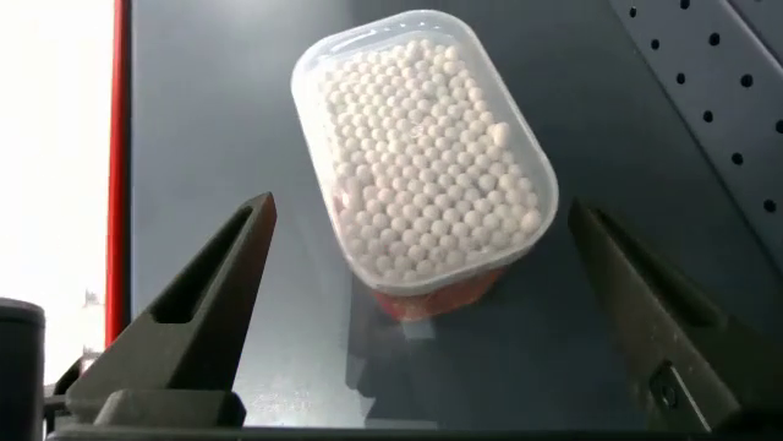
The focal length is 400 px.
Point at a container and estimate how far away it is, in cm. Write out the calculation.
Position in the image: (433, 167)
Endpoints: (321, 186), (525, 121)
Apparent size = √((525 - 321)² + (186 - 121)²) = 214 px
Physical size ≈ 6.6 cm
Distance = focal length × physical size / apparent size = 400 × 6.6 / 214 = 12.3 cm
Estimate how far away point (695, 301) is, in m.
0.082
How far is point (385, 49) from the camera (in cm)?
14.0
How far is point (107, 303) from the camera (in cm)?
19.1
